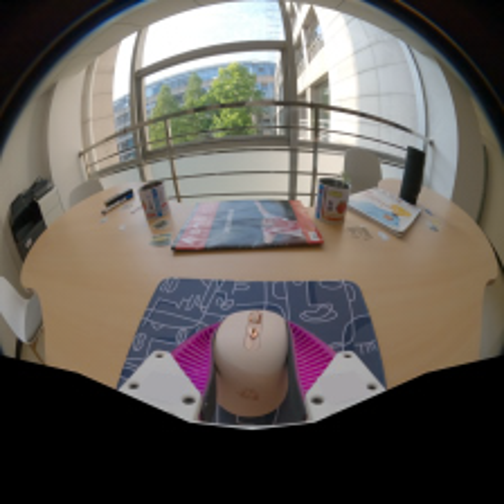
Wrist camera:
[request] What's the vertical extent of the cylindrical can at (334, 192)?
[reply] around 8.0 centimetres
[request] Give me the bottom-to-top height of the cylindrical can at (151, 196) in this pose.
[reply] around 8.1 centimetres
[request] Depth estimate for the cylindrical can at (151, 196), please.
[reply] around 43.3 centimetres
